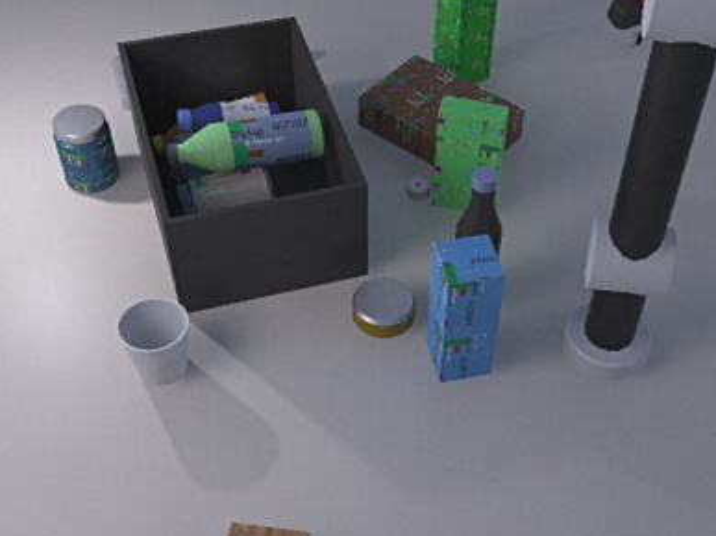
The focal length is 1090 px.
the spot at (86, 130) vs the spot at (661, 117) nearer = spot at (661, 117)
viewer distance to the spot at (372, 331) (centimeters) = 144
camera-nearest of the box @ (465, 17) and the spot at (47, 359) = spot at (47, 359)
